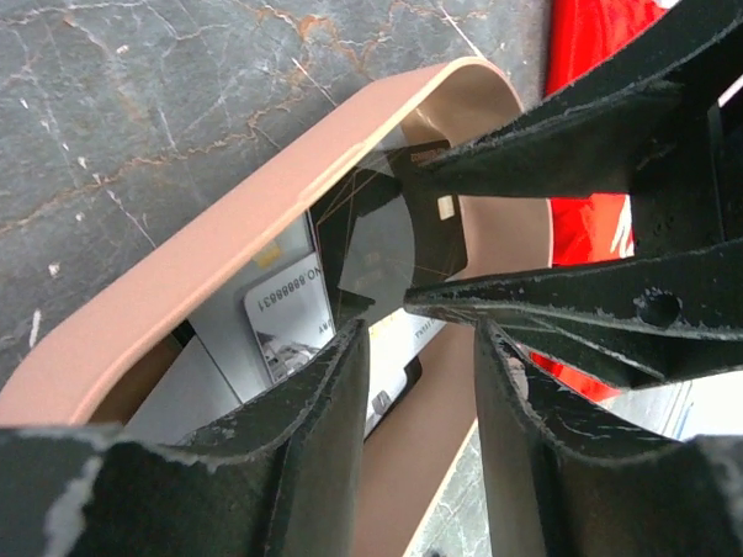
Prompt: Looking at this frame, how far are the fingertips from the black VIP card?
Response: It's 4.6 centimetres.

